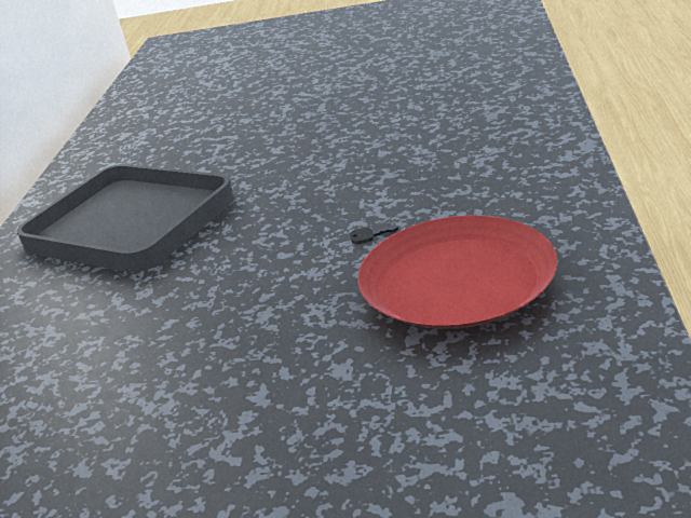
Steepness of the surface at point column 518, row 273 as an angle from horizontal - 0 degrees
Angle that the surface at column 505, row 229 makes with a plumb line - 46 degrees
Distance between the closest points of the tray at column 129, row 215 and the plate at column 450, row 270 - 20.0 centimetres
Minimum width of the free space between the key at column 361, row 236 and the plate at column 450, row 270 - 3.4 centimetres
